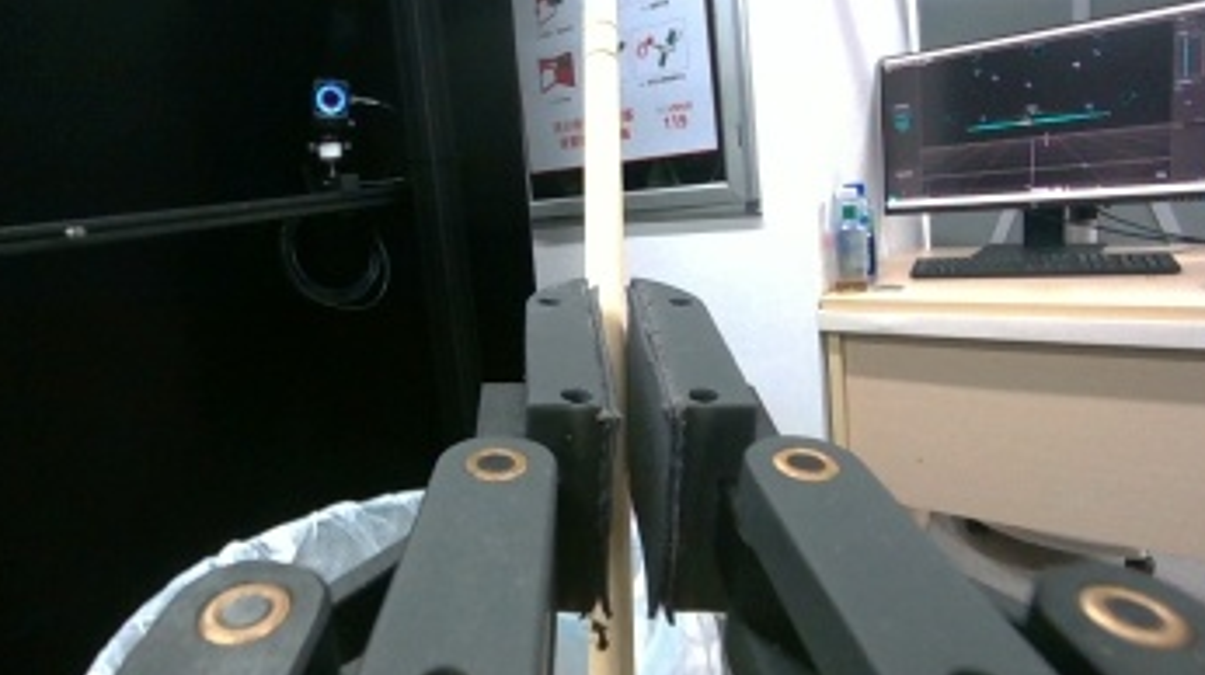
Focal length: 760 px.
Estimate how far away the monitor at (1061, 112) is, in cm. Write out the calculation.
Physical size ≈ 35.4 cm
Edges: (1046, 28), (1079, 206)
Size in the image = sqrt((1079 - 1046)^2 + (206 - 28)^2) = 181 px
Distance from the camera = focal length * physical size / size in the image = 760 * 35.4 / 181 = 148.6 cm
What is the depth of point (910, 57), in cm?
163.1
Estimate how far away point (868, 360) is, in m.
1.424
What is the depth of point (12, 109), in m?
1.132
